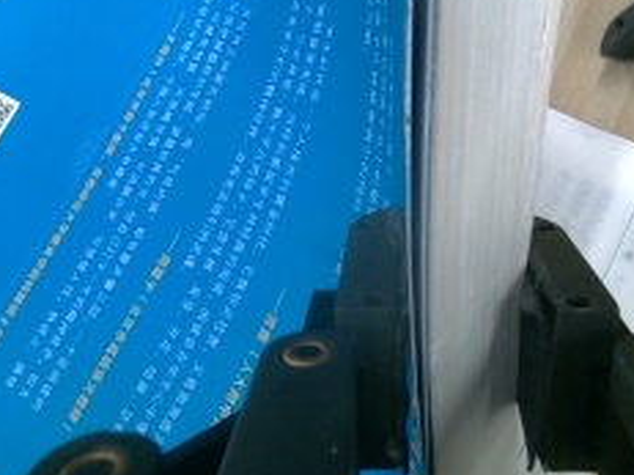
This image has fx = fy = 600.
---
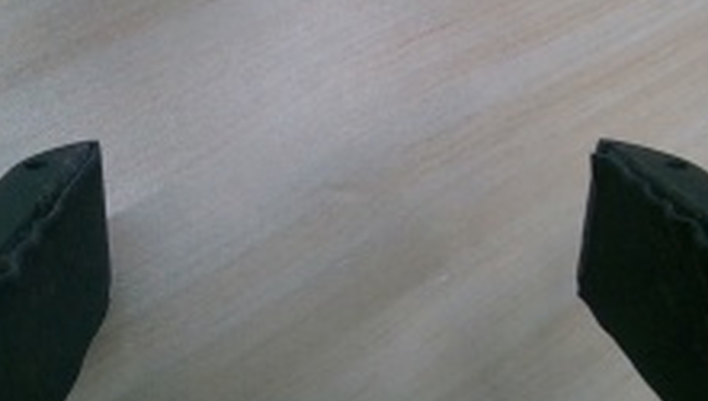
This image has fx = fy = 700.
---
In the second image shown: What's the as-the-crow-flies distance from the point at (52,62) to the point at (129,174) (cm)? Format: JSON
{"value_cm": 2.5}
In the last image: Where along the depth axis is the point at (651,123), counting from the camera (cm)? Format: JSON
{"value_cm": 14.8}
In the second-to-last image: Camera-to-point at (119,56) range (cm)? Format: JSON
{"value_cm": 23.9}
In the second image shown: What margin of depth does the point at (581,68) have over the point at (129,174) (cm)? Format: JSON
{"value_cm": 3.0}
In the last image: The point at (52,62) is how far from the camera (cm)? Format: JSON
{"value_cm": 11.7}
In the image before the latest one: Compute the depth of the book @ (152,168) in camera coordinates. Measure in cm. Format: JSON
{"value_cm": 22.8}
